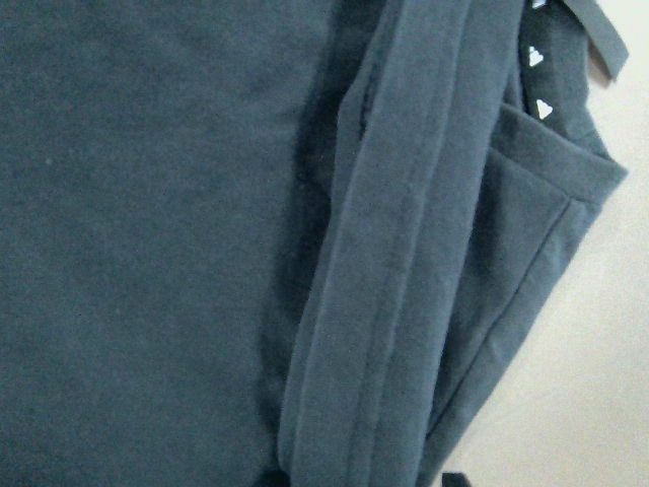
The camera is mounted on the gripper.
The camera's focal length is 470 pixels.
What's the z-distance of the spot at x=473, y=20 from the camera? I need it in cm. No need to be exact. The spot at x=473, y=20 sits about 17 centimetres away.
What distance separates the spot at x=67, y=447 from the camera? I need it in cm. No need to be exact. It's about 16 centimetres away.
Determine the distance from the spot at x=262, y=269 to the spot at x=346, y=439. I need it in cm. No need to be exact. Roughly 7 centimetres.
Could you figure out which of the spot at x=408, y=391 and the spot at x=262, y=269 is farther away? The more distant is the spot at x=262, y=269.
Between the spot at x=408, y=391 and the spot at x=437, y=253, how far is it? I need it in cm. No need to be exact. Roughly 5 centimetres in a straight line.
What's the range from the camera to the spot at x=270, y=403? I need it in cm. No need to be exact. Roughly 17 centimetres.
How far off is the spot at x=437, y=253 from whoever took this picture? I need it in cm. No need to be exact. Roughly 16 centimetres.
